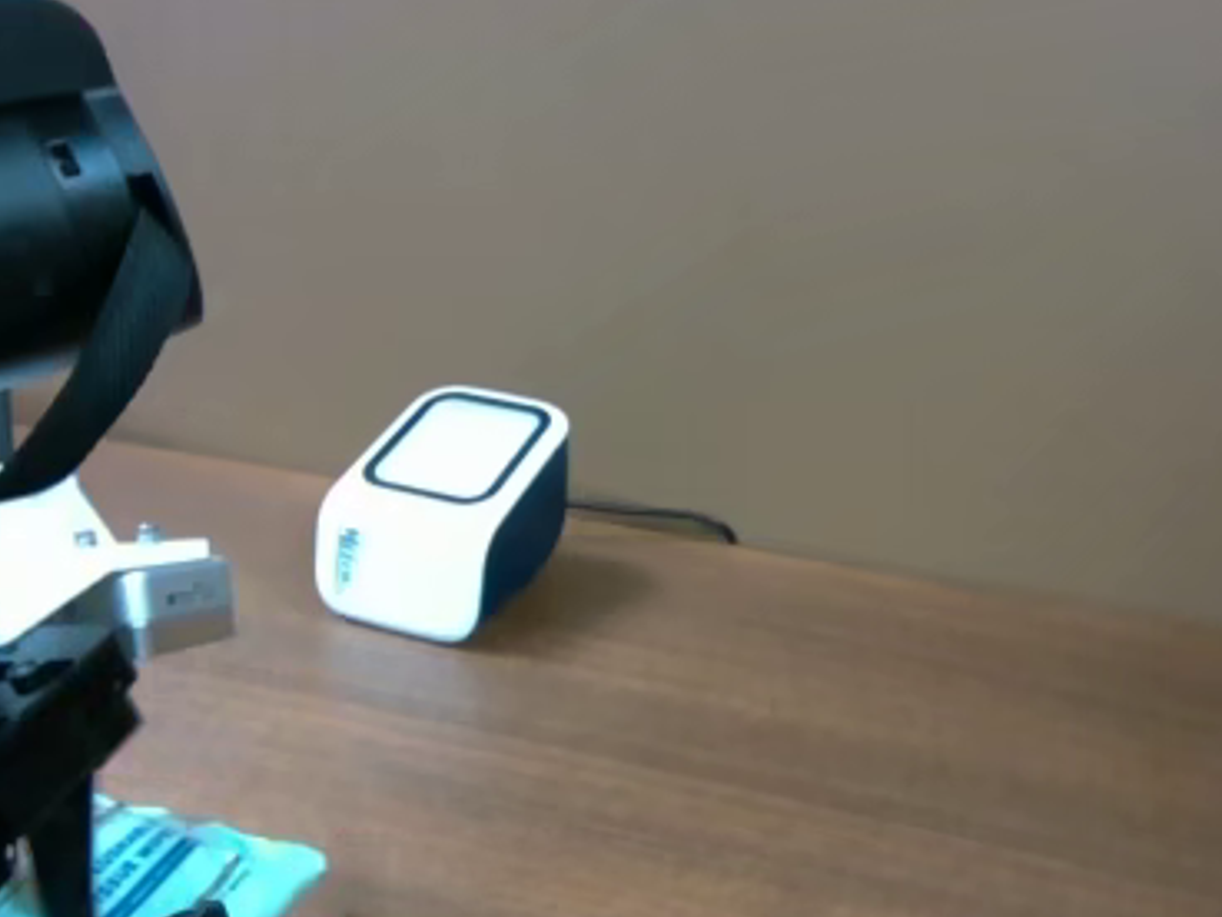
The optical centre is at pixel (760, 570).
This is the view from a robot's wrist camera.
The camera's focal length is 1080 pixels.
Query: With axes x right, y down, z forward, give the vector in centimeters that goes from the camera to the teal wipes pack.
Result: (-16.4, 8.2, 30.1)
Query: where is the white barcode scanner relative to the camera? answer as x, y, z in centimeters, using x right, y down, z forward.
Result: (-14.5, -2.6, 49.4)
